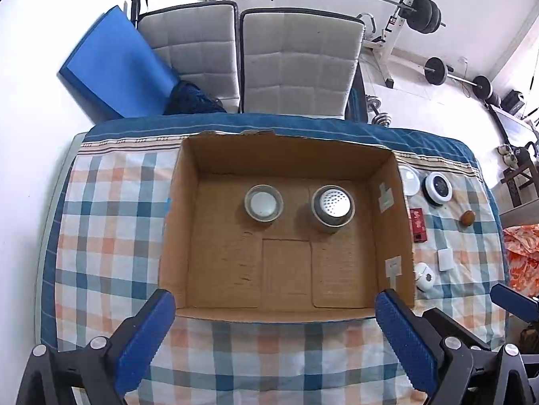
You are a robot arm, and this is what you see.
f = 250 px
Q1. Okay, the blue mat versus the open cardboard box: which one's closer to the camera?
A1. The nearer one is the open cardboard box.

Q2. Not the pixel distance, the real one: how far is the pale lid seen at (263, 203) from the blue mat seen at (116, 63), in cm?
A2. 61.7 centimeters or so.

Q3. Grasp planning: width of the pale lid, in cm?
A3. Maybe 6.1 centimeters.

